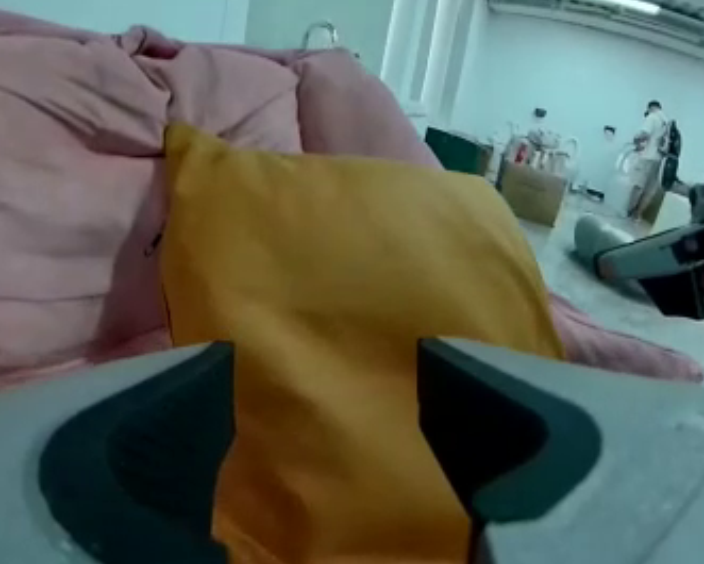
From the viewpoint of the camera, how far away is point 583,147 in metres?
4.108

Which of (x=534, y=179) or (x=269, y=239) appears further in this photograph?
(x=534, y=179)

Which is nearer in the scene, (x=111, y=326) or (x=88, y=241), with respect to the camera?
(x=88, y=241)

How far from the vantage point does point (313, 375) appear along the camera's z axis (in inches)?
6.49

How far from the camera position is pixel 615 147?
3891 millimetres

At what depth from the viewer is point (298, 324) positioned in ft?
0.569

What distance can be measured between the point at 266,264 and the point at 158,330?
11.8 centimetres

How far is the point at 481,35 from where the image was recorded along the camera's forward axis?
11.900 feet

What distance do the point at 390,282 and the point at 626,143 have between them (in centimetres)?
583.3

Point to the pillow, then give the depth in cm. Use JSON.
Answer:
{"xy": [332, 256], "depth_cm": 18.8}

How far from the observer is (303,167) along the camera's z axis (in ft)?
0.704

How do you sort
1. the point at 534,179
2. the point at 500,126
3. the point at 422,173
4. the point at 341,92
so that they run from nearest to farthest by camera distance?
the point at 422,173
the point at 341,92
the point at 534,179
the point at 500,126

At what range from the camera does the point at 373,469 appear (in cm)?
15.7

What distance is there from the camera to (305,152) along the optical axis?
1.190ft

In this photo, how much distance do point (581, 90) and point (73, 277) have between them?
5.826 m

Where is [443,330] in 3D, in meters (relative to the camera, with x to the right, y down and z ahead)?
(0.053, 0.030, 0.192)

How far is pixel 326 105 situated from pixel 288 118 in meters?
0.067

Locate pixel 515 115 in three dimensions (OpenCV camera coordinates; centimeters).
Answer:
(265.5, -246.8, 430.9)
